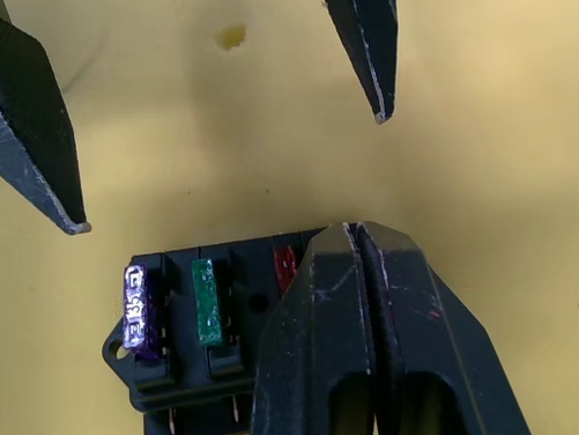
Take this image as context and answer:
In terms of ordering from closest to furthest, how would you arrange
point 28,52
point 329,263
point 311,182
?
point 329,263
point 28,52
point 311,182

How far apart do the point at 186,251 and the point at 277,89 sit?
0.068 m

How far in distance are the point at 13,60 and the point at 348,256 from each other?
0.282ft

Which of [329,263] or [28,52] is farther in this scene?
[28,52]

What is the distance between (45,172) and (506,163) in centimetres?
12.5

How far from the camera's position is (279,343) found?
0.211 feet

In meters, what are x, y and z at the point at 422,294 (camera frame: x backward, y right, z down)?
(-0.068, 0.020, 0.012)

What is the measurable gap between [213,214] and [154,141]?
0.115 ft

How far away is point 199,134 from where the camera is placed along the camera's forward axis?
153 millimetres

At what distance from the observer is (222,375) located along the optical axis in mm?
107

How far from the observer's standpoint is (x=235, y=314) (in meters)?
0.114

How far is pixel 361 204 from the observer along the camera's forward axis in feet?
0.451

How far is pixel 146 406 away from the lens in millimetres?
109

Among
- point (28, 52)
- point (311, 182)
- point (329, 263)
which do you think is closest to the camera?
point (329, 263)

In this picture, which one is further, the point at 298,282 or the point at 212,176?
the point at 212,176

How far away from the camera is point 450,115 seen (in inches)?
5.71

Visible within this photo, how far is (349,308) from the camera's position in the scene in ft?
0.215

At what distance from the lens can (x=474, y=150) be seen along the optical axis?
139 mm

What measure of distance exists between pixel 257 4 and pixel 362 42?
0.298ft

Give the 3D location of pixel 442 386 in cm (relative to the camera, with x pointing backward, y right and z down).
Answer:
(-5.8, 2.0, 2.2)

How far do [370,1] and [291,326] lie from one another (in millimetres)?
71

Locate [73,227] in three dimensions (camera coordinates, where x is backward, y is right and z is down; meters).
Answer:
(-0.105, -0.048, 0.002)

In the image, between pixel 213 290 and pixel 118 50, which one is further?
pixel 118 50
